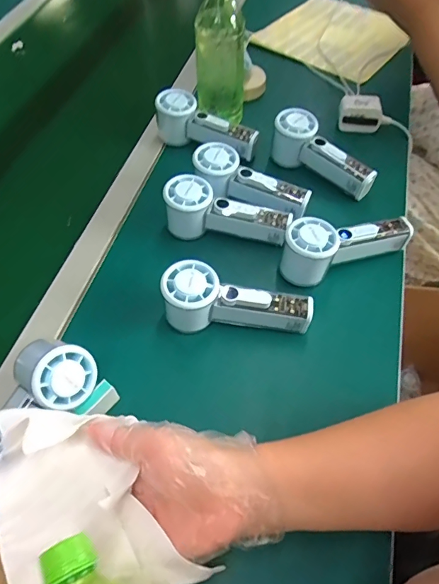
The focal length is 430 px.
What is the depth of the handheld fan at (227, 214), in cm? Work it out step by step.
Endpoints: (162, 194), (283, 244)
Physical size: about 15.8 cm
Size in pixels = sqrt((283 - 162)^2 + (244 - 194)^2) = 131 px
Depth = focal length * physical size / size in pixels = 430 * 15.8 / 131 = 51.9 cm
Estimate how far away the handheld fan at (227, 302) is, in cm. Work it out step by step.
Endpoints: (162, 297), (313, 299)
Physical size: about 15.6 cm
Size in pixels = sqrt((313 - 162)^2 + (299 - 297)^2) = 151 px
Depth = focal length * physical size / size in pixels = 430 * 15.6 / 151 = 44.4 cm
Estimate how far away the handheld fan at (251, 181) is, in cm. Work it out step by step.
Endpoints: (193, 154), (303, 215)
Physical size: about 15.9 cm
Size in pixels = sqrt((303 - 193)^2 + (215 - 154)^2) = 126 px
Depth = focal length * physical size / size in pixels = 430 * 15.9 / 126 = 54.3 cm
